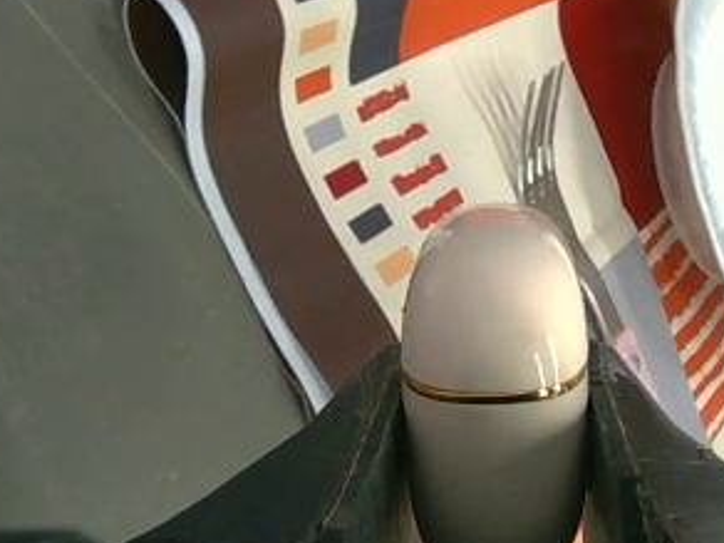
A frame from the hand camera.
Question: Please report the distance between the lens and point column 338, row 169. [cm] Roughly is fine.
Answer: 27 cm

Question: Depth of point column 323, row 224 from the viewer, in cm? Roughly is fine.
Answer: 26 cm

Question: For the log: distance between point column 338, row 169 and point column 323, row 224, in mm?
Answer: 17 mm

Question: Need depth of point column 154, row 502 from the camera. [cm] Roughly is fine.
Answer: 22 cm

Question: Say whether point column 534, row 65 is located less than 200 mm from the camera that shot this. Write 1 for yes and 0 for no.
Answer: 0

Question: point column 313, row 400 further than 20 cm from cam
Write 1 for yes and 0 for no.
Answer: 1

